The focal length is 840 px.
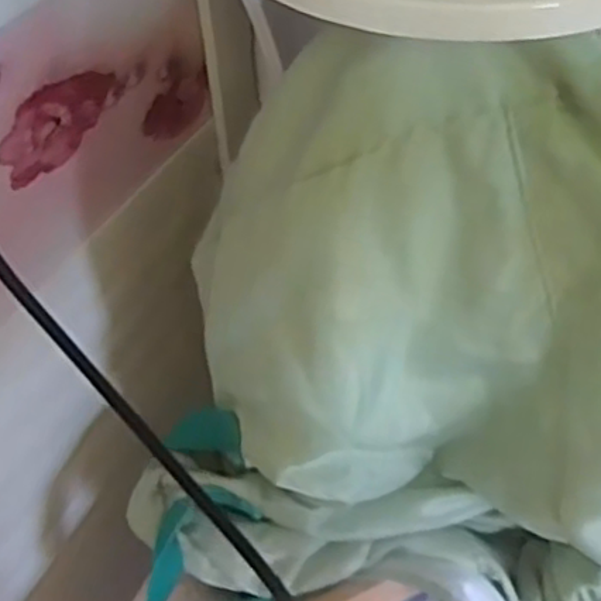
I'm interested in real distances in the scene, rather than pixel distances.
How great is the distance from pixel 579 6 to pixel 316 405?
29.1 cm

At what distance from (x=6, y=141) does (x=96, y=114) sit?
80 millimetres

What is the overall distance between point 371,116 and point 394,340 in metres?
0.156

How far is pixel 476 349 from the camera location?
1.688 feet

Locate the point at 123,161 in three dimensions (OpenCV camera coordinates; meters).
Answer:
(-0.129, -0.102, 0.599)

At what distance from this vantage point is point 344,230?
1.446ft

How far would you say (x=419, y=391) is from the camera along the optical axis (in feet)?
1.810

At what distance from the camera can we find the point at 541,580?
644mm

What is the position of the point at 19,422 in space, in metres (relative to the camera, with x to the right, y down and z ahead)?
(-0.201, 0.083, 0.621)

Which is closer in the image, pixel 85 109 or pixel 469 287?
pixel 469 287

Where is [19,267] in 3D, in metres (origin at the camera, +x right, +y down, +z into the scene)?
(-0.182, -0.023, 0.546)

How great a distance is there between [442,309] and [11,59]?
28.6 cm

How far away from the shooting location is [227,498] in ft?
2.016

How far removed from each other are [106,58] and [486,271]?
0.283 meters

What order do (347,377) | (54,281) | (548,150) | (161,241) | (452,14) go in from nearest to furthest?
(452,14) < (548,150) < (347,377) < (54,281) < (161,241)

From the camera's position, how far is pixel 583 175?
401mm

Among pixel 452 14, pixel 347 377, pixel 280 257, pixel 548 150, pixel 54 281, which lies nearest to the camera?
pixel 452 14

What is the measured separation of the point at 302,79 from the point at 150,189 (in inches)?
9.58

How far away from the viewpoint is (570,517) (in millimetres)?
534

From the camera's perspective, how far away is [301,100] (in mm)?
435

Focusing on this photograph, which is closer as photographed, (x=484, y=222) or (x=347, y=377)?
(x=484, y=222)

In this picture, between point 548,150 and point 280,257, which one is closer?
point 548,150

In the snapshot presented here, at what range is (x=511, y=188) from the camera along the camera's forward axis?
0.425 m
